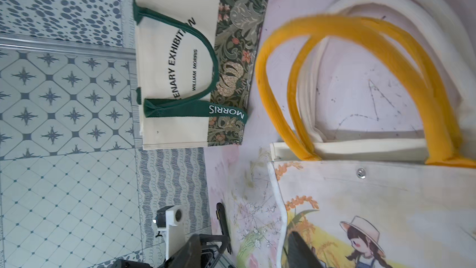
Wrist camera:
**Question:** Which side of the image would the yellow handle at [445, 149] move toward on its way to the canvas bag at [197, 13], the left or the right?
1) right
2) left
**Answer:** 2

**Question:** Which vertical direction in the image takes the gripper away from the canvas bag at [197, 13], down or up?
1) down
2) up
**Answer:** 1

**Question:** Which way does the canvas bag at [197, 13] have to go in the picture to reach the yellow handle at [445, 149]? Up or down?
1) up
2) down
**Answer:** 2

